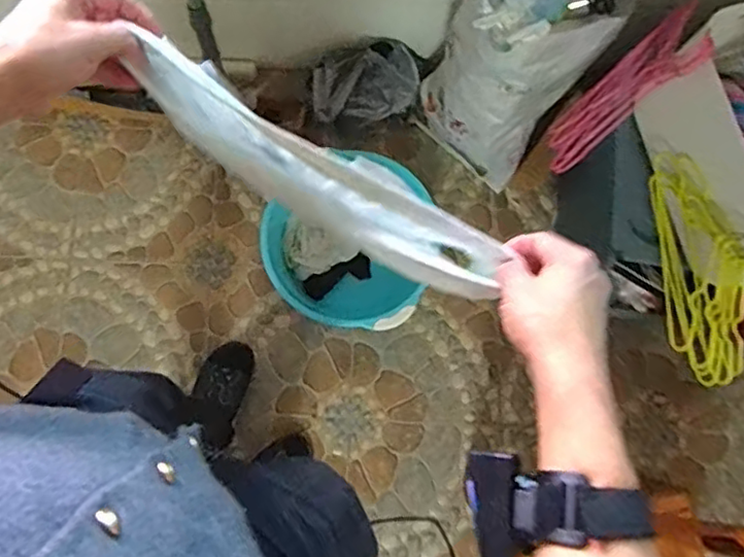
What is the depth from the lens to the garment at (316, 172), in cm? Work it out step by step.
Edges: (123, 62), (499, 291)
True size parallel to the image plane ~ 34.0 cm
Size in pixels = sqrt((499 - 123)**2 + (291 - 62)**2) = 440 px
Focal length ~ 640 px
Depth = focal length * true size / size in pixels = 640 * 34.0 / 440 = 49.5 cm
